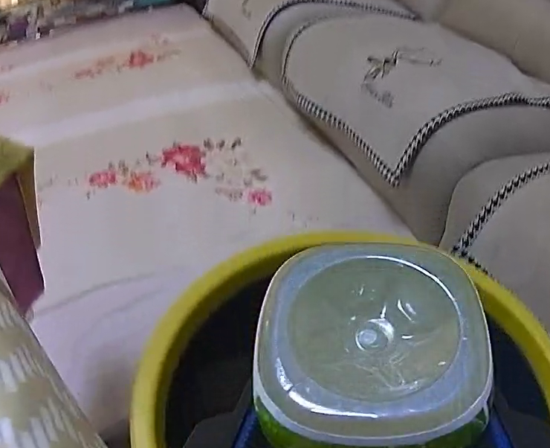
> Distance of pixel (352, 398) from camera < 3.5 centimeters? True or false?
False
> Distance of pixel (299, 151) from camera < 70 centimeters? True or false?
False
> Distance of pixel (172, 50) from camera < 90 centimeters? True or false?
False
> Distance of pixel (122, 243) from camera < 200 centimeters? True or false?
True
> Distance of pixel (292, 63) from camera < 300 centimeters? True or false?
True
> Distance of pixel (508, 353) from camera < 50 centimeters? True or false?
True
